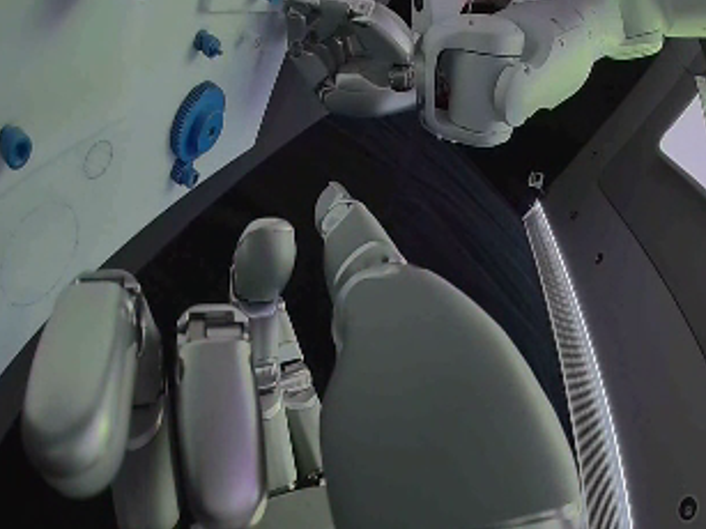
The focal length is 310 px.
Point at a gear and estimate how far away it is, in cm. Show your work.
Position in the image: (198, 123)
Endpoints: (171, 178), (217, 85)
Size in pixels = √((217 - 171)² + (178 - 85)²) = 104 px
Actual size ≈ 8.0 cm
Distance = focal length · actual size / size in pixels = 310 · 8.0 / 104 = 23.8 cm
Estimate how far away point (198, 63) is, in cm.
20.3
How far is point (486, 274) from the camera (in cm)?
162.9
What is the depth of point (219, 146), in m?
0.32
